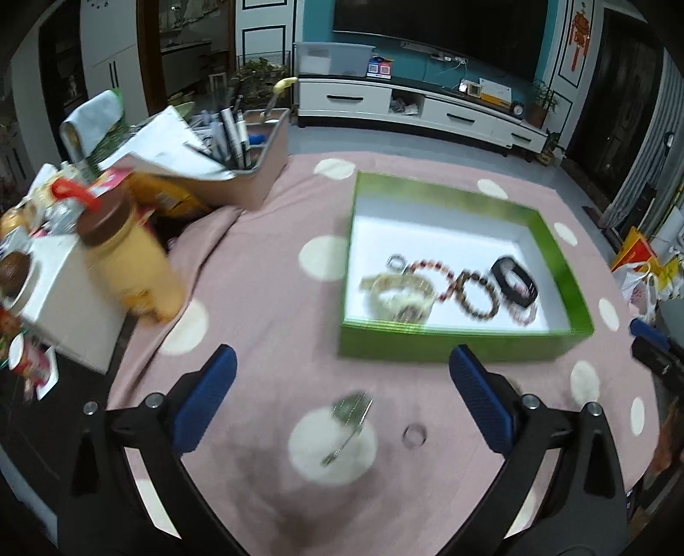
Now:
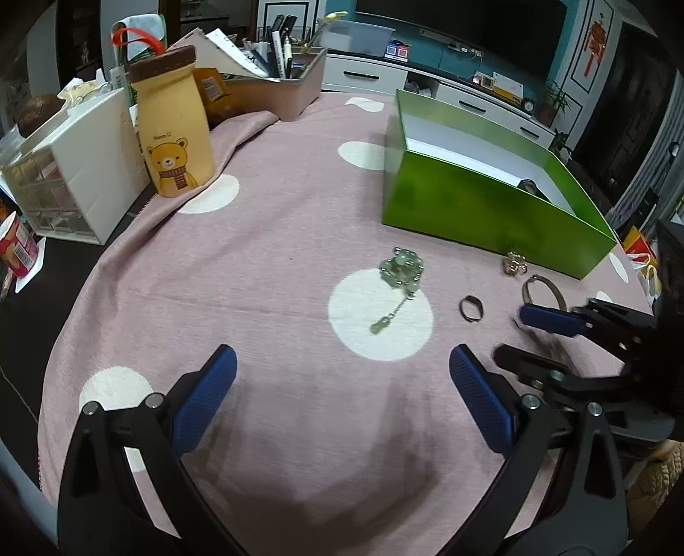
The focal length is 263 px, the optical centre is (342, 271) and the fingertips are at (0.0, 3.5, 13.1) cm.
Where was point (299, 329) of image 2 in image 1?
[266, 463]
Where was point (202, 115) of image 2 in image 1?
[158, 255]
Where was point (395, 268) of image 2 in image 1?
[343, 412]
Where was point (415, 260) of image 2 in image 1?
[359, 406]
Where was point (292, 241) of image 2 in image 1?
[255, 387]
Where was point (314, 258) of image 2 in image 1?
[275, 403]
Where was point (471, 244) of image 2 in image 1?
[427, 364]
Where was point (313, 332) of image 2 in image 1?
[276, 467]
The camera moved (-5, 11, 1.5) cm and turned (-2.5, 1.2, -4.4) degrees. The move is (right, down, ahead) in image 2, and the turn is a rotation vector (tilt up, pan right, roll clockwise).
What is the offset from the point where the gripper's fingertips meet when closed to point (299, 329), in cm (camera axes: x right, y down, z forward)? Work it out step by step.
Match in image 1: (266, 463)
Lens distortion: too large to triangulate
Depth by eye ≈ 15.7 cm
Right of the camera = (x - centre x) * depth / focal length = (299 - 342) * 15.7 / 263 = -2.6 cm
Down from the camera = (y - centre y) * depth / focal length = (329 - 271) * 15.7 / 263 = 3.5 cm
Offset = (right, down, depth) - fingertips = (-2.6, 3.5, 15.7) - (0.0, 3.5, 13.1) = (-2.6, 0.0, 2.6) cm
Is that point where the fingertips would close? no
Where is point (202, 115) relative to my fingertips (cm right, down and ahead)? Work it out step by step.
Match in image 1: (158, 255)
Lens distortion: too large to triangulate
Depth by eye ≈ 19.0 cm
Right of the camera ≈ -13.1 cm
Down from the camera ≈ -14.6 cm
Offset = (right, down, depth) - fingertips = (-13.1, -14.6, 19.0) - (0.0, 3.5, 13.1) = (-13.1, -18.1, 5.9) cm
Is that point where the fingertips would close? no
